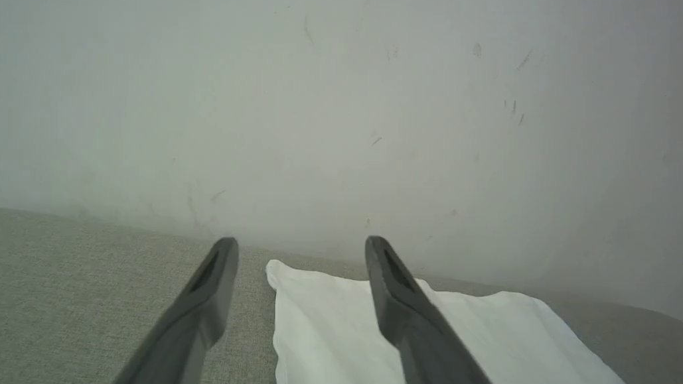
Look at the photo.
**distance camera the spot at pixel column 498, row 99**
42.3 centimetres

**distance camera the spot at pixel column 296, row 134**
41.7 centimetres

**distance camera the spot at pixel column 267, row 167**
43.3 centimetres

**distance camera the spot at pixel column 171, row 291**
25.3 centimetres

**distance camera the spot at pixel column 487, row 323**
29.6 centimetres

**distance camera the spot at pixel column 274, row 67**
37.5 centimetres

